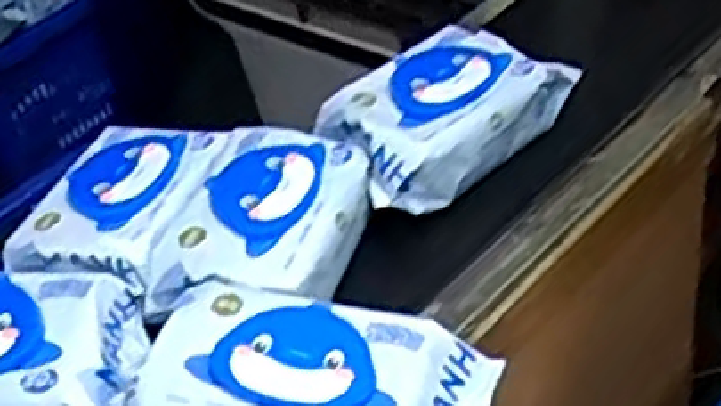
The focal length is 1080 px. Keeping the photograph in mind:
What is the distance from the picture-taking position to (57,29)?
1.899 m

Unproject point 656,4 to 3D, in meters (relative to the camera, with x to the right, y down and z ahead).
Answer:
(0.319, -0.214, 1.152)

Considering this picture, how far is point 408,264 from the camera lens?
34.70 inches

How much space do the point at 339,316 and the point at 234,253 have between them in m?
0.091

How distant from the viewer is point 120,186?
754mm

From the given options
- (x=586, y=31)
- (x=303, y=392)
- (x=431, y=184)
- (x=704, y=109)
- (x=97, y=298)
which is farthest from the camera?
(x=586, y=31)

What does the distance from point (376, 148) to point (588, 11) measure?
1.697ft

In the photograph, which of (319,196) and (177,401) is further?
(319,196)

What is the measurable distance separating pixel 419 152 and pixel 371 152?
0.036m

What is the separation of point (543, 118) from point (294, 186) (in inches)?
9.25

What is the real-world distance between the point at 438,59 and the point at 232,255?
0.789 ft

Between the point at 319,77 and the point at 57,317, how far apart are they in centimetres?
100.8

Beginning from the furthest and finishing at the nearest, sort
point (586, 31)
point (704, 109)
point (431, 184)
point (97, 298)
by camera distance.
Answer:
point (586, 31) > point (704, 109) > point (431, 184) > point (97, 298)

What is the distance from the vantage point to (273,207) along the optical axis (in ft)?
2.369

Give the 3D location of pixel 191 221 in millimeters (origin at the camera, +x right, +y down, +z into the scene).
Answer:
(-112, 13, 722)

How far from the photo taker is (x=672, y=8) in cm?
114.0

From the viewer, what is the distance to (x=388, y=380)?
62.0 centimetres

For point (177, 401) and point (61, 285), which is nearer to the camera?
point (177, 401)

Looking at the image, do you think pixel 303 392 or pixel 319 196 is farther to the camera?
pixel 319 196

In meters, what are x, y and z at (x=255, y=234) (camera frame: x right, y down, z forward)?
(-0.068, 0.020, 0.708)

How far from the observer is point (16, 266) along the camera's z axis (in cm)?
71.8

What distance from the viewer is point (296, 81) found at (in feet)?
5.527

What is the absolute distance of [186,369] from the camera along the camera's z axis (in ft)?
2.063
